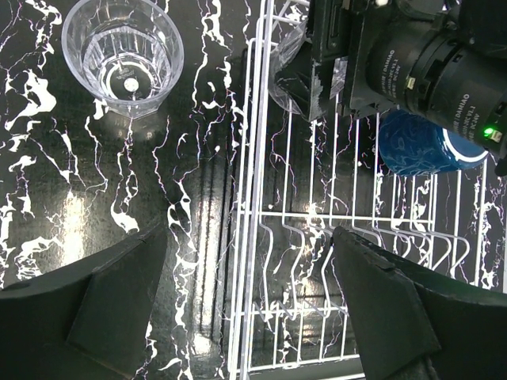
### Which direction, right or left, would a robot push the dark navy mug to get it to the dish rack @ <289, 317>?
Left.

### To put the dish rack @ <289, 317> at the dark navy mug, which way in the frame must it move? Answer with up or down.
Up.

